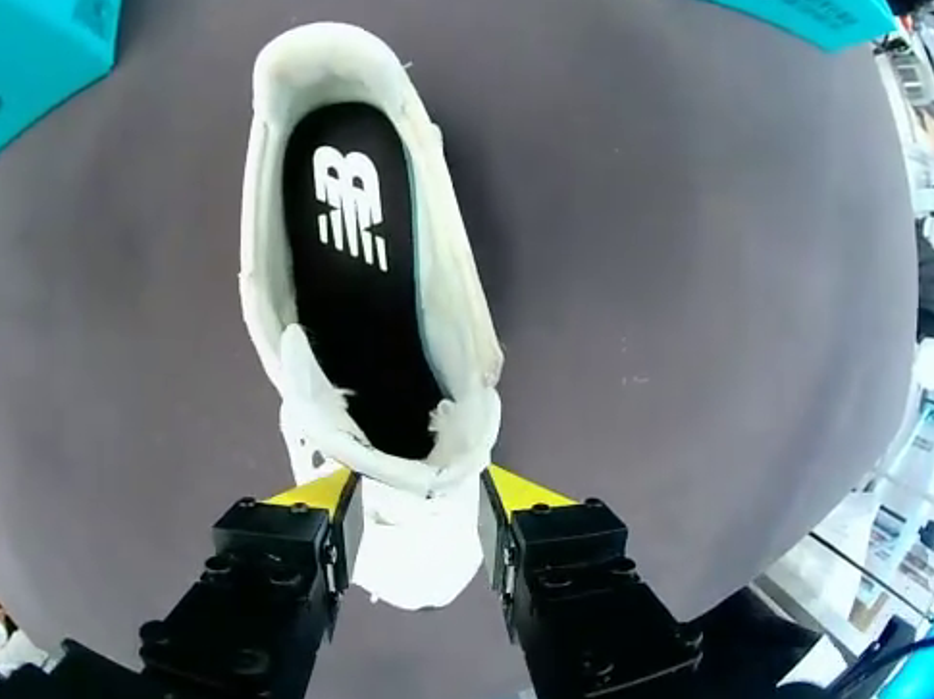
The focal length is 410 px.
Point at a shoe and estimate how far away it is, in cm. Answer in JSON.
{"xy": [363, 297], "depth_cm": 18.2}
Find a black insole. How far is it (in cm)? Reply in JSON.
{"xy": [345, 162], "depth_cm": 16.9}
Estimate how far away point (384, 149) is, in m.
0.169
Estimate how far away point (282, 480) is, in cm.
23.2
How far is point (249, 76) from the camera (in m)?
0.198
